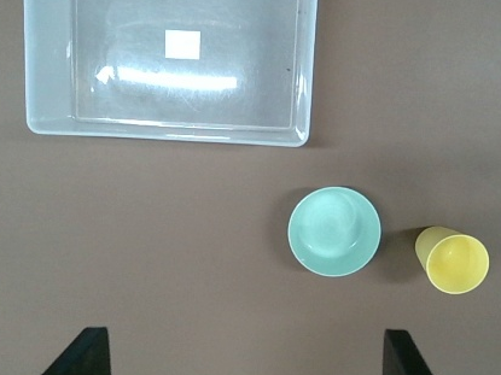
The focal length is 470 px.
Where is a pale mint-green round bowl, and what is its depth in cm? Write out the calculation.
Position in the image: (335, 227)
Edge pixels: (289, 232), (380, 232)
Span in pixels = 380 - 289 = 91 px
Real span ~ 12.2 cm
Distance = focal length * real span / span in pixels = 470 * 12.2 / 91 = 63.0 cm
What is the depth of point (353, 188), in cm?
64.2
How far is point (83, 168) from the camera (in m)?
0.633
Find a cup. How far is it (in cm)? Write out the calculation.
Position in the image: (453, 257)
Edge pixels: (415, 249), (486, 274)
Span in pixels = sqrt((486 - 415)**2 + (274 - 249)**2) = 75 px
Real span ~ 9.0 cm
Distance = focal length * real span / span in pixels = 470 * 9.0 / 75 = 56.4 cm
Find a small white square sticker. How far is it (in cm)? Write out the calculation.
Position in the image: (181, 44)
Edge pixels: (165, 45), (199, 45)
Span in pixels = 199 - 165 = 34 px
Real span ~ 4.4 cm
Distance = focal length * real span / span in pixels = 470 * 4.4 / 34 = 60.8 cm
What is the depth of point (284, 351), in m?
0.677
